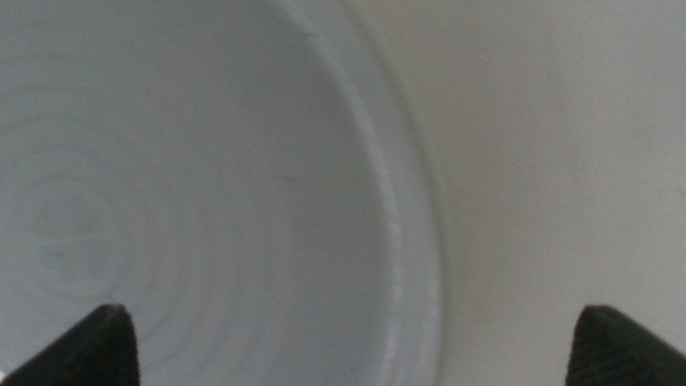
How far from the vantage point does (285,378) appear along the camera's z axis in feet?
0.553

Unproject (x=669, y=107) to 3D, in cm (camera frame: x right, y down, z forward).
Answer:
(6.1, -1.6, 13.9)

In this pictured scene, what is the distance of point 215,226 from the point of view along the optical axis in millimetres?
165

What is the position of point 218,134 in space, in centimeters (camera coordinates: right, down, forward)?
(-2.8, -1.3, 15.9)

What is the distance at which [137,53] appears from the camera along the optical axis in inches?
6.25

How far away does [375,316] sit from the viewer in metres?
0.160

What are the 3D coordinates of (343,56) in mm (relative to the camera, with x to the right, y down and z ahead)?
(0, -29, 150)

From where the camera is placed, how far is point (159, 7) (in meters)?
0.155

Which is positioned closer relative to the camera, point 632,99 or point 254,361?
point 632,99

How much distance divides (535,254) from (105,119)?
0.328ft

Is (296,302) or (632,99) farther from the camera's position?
(296,302)

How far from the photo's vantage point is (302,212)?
0.159m

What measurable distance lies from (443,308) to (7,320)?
4.39 inches

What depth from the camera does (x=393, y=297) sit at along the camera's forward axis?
0.159 m

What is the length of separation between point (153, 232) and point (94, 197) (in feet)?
0.054

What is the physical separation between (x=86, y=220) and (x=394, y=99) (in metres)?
0.079

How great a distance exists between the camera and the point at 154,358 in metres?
0.173

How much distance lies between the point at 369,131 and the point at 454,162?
0.019 m

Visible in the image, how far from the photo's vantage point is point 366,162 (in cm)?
15.4

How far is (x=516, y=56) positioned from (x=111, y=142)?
92 mm
